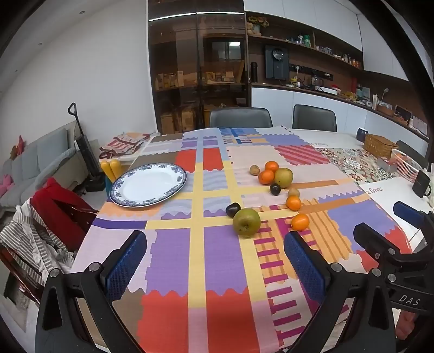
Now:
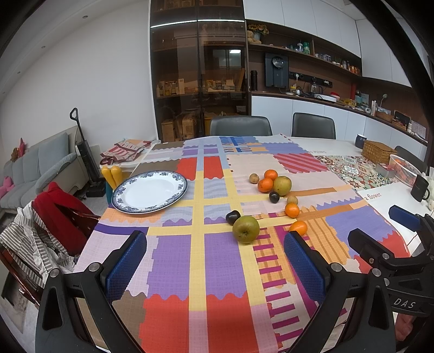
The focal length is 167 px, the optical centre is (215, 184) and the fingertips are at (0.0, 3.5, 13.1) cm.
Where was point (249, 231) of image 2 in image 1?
[249, 224]
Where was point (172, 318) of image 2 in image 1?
[171, 315]
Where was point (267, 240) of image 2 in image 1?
[268, 233]
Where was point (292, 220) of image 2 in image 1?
[293, 213]
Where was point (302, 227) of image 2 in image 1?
[303, 221]
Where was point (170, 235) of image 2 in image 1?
[169, 229]
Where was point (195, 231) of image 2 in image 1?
[194, 225]
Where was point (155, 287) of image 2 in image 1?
[153, 283]
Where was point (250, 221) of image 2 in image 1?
[251, 214]
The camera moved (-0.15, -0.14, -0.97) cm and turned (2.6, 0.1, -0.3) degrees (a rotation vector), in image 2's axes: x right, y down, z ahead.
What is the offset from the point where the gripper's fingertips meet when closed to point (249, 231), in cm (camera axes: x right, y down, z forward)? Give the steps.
In image 1: (249, 224)
Lens distortion: small
Corrected for the turn = (249, 224) rotated by (-2.6, -0.1, 0.3) degrees = (249, 232)
Shift in y = 232 − 231 = 1 px, too small to triangulate
Estimated depth ≈ 26.7 cm
Right of the camera ≈ 5.7 cm
Down from the camera ≈ 7.8 cm
From the fingertips = (right, down, depth) − fingertips = (5.7, 7.8, 26.7) − (0.0, 3.5, 13.1) = (5.7, 4.3, 13.6) cm
Would closing now pinch that exact spot? no
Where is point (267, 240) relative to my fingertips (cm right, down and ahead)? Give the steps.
In image 1: (268, 233)
Lens distortion: small
Corrected for the turn = (268, 233) rotated by (-2.6, -0.1, 0.3) degrees = (268, 242)
Shift in y = 242 − 240 = 2 px, too small to triangulate
Estimated depth ≈ 28.8 cm
Right of the camera ≈ 9.7 cm
Down from the camera ≈ 10.3 cm
From the fingertips = (right, down, depth) − fingertips = (9.7, 10.3, 28.8) − (0.0, 3.5, 13.1) = (9.7, 6.8, 15.7) cm
Would closing now pinch that exact spot? no
